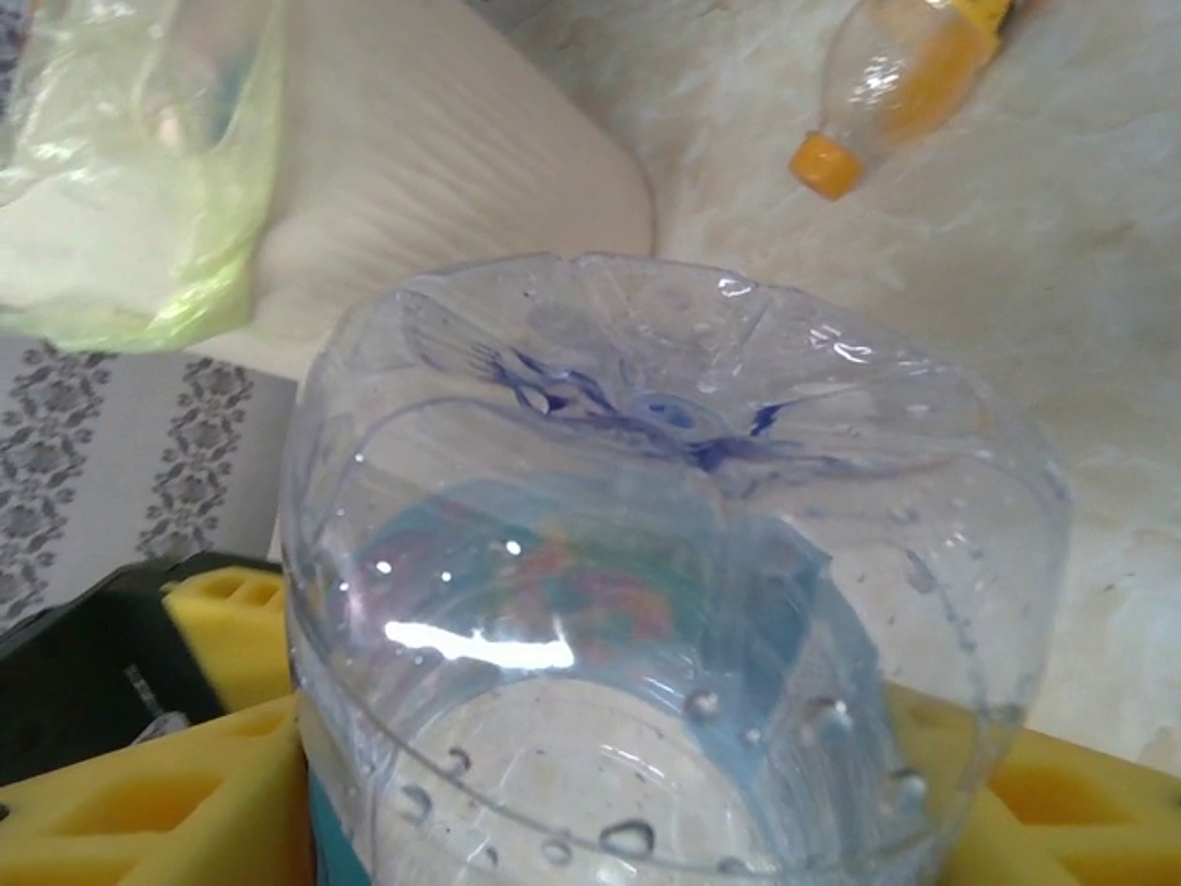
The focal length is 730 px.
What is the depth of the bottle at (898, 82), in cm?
33.3
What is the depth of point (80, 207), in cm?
26.6
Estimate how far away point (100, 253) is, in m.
0.28
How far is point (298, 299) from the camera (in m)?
0.33
